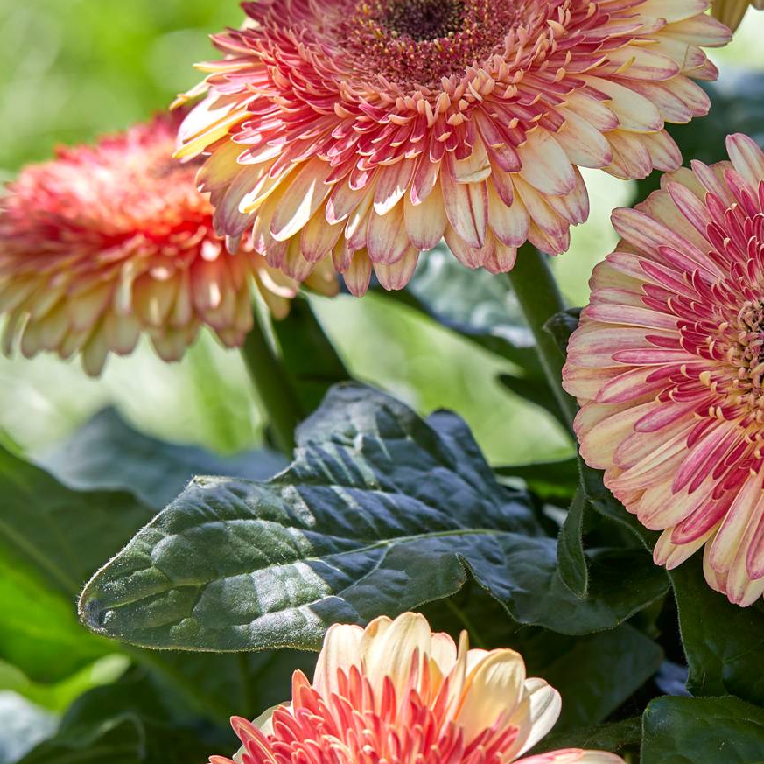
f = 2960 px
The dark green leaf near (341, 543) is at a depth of 0.58 m.
